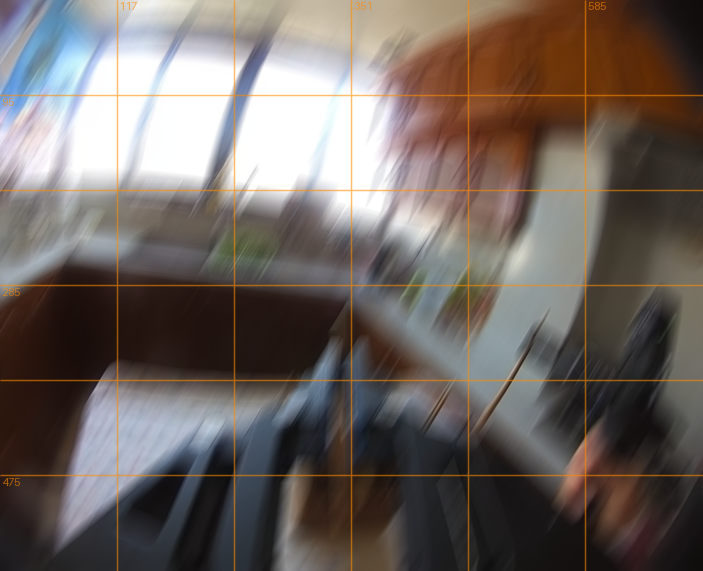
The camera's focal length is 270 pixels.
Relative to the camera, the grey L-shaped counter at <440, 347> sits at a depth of 876mm.
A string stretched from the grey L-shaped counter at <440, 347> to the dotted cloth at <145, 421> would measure 871mm.
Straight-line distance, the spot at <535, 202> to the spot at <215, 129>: 1855mm.
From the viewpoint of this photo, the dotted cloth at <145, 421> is 343mm away.
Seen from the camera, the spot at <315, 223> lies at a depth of 1546mm.
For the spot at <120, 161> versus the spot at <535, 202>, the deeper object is the spot at <120, 161>.
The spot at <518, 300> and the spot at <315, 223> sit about 1146mm from each other.
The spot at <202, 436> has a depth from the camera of 61mm.
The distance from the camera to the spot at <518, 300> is 828mm.
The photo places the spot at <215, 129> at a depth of 1460mm.
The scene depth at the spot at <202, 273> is 1054mm.
